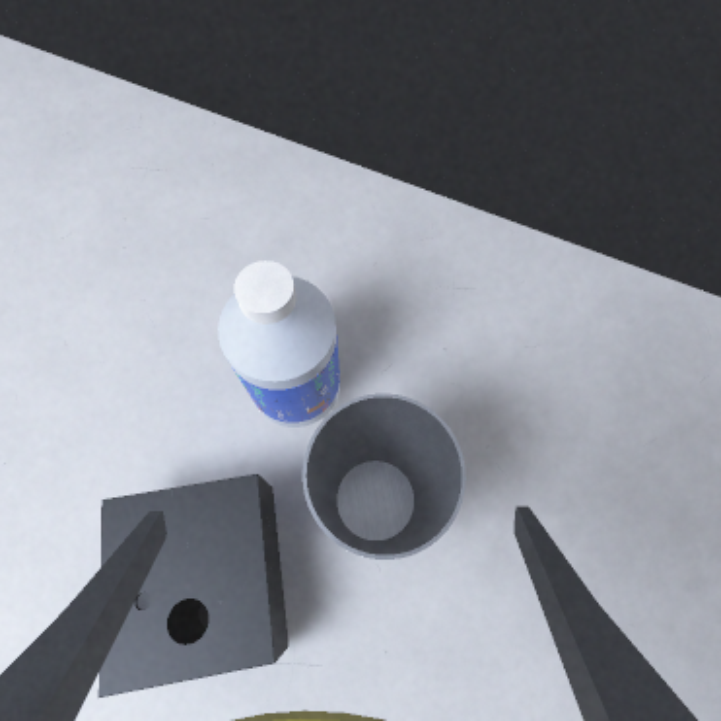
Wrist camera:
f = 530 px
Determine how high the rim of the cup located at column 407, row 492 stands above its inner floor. About 12.5 cm.
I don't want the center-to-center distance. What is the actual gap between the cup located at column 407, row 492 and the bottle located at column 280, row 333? About 3.2 cm.
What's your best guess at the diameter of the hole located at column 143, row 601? About 0.9 cm.
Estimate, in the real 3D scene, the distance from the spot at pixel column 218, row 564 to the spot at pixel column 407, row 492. About 13.9 cm.
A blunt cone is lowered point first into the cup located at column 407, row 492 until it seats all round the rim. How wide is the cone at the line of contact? About 7.7 cm.
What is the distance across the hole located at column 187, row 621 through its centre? About 2.3 cm.
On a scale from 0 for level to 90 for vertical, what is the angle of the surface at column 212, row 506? About 0°.
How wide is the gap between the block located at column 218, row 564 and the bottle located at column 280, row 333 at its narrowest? About 4.5 cm.
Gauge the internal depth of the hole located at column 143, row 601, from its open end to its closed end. About 0.3 cm.
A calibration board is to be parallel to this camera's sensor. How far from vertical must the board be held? About 69°.
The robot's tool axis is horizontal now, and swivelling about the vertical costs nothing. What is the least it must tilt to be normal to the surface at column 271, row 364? About 34°.
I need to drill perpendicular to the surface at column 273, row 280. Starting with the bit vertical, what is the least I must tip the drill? About 0°.
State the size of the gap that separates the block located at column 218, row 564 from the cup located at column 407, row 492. About 3.4 cm.
